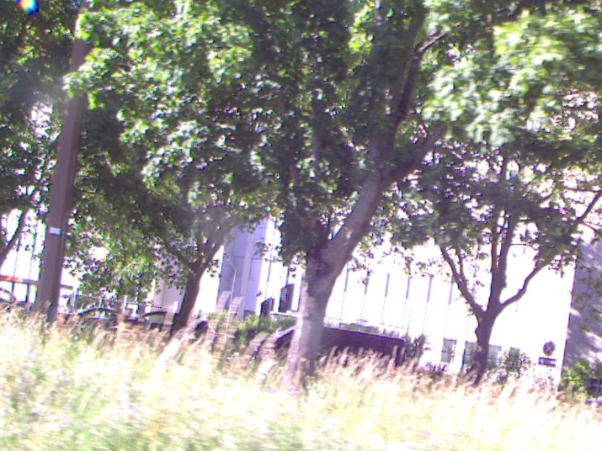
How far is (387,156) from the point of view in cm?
1464

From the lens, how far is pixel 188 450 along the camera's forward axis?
17.5 feet

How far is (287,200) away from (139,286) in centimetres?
4167

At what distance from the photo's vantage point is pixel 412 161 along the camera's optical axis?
13.5 metres

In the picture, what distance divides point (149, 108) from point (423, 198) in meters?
5.14

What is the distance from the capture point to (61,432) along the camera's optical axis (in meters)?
5.80

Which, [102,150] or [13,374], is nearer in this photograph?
[13,374]

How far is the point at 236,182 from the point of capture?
13728 mm

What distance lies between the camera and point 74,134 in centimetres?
1896

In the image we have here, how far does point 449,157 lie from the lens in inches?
516

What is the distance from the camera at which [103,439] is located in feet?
18.4

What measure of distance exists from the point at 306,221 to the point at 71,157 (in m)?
7.02

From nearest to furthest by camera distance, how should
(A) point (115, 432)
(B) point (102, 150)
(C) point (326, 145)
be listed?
(A) point (115, 432)
(C) point (326, 145)
(B) point (102, 150)

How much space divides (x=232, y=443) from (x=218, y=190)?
11928 millimetres

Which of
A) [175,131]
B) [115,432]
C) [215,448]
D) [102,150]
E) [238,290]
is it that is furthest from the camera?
[238,290]

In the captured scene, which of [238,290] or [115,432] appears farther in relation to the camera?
[238,290]

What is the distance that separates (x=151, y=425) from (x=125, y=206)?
53.2 feet

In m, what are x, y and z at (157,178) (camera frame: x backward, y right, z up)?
(-15.02, -2.40, 0.74)

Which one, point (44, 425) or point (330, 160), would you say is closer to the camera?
point (44, 425)

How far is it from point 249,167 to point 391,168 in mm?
2324

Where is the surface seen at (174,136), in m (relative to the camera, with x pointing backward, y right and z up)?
(-13.49, -1.89, 1.27)

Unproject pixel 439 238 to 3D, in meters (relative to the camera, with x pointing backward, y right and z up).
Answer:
(-11.95, 2.03, -0.17)

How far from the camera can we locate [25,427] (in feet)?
19.1
